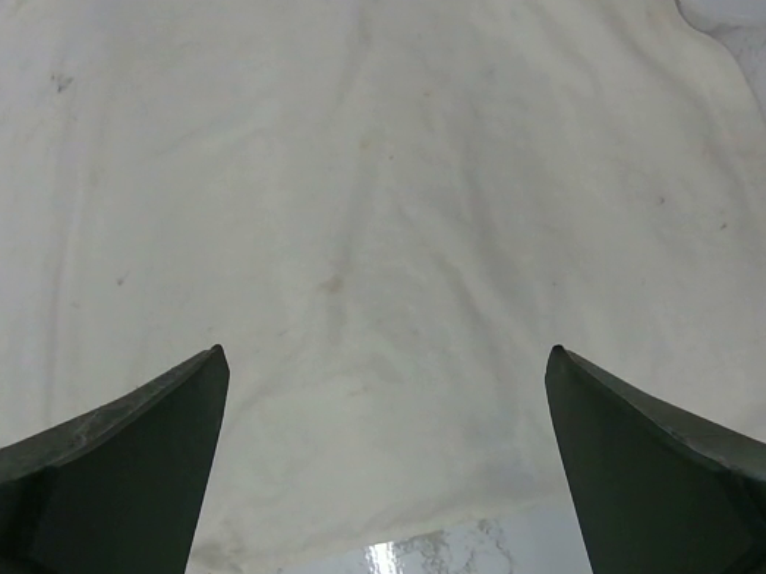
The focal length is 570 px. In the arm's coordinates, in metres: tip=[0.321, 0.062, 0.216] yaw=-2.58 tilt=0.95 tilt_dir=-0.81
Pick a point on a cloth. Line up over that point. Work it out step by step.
Cloth: at (365, 151)
Where the gripper would land: (477, 338)
Error right in the image ≈ -0.068 m
Error up in the image ≈ 0.119 m
Image right, in the arm's axes = (cos(yaw), sin(yaw)) = (cos(-2.58), sin(-2.58)) = (-0.846, -0.533)
Image up, in the arm's axes = (-sin(yaw), cos(yaw)) = (0.533, -0.846)
Move = error right * image right + error up * image up = -0.068 * (-0.846, -0.533) + 0.119 * (0.533, -0.846) = (0.121, -0.064) m
New position = tip + move = (0.321, 0.062) + (0.121, -0.064) = (0.442, -0.002) m
Length of the move = sqrt(0.121^2 + (-0.064)^2) = 0.137 m
Lined up before moving (within 0.02 m)? 0.137 >= 0.02, so no
